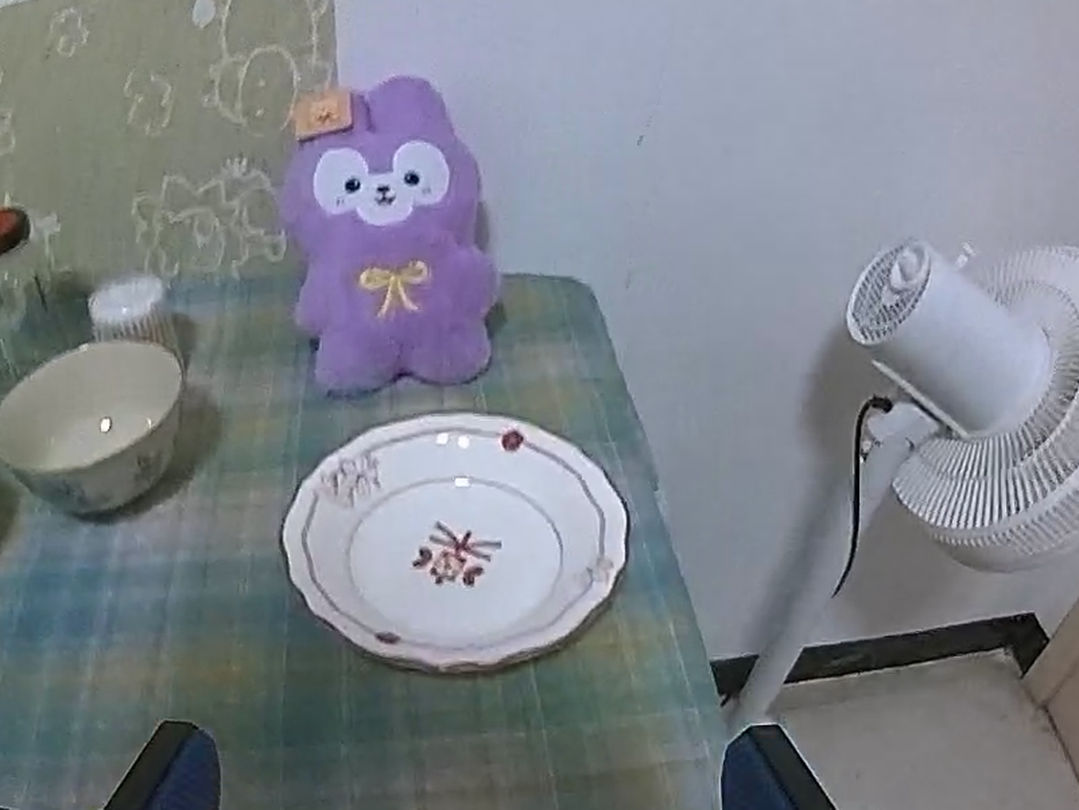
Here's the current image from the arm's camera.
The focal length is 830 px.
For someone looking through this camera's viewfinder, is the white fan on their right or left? right
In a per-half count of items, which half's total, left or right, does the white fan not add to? left
